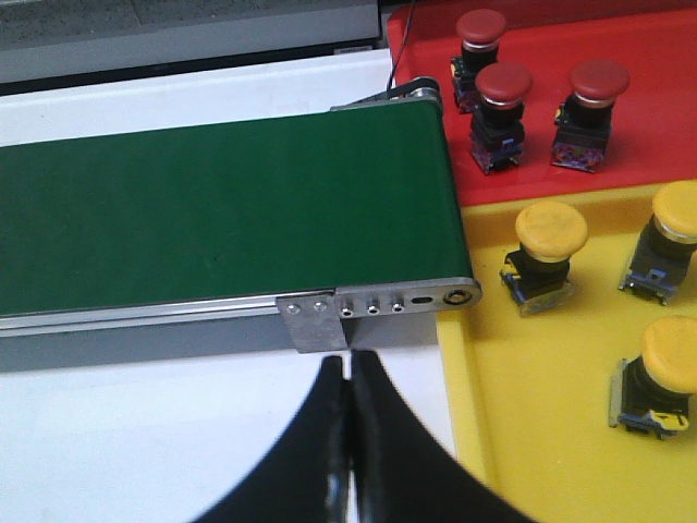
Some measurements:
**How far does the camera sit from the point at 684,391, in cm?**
24.3

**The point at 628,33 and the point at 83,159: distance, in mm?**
484

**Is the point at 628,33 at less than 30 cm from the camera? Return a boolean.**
false

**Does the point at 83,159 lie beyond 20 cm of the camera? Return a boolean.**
true

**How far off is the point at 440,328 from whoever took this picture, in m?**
0.319

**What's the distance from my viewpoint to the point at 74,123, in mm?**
523

